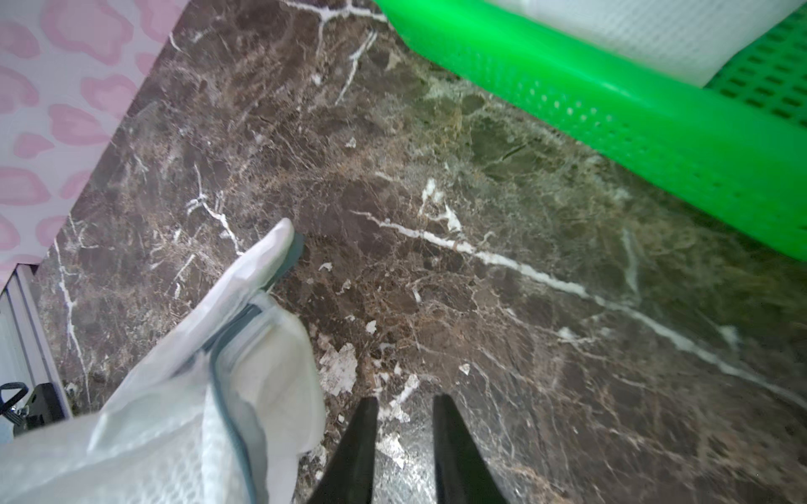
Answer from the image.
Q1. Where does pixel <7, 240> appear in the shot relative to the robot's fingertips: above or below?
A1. Pixel <7, 240> appears above the robot's fingertips in the shot.

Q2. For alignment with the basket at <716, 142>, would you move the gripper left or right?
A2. Easy: right.

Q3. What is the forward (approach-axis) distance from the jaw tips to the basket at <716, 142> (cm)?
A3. 2.1cm along the approach axis.

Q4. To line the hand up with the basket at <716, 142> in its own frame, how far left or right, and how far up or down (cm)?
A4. The gripper should go 8.7cm right and 7.8cm up.

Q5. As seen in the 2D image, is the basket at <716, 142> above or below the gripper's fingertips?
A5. The basket at <716, 142> appears above the gripper's fingertips in the 2D image.

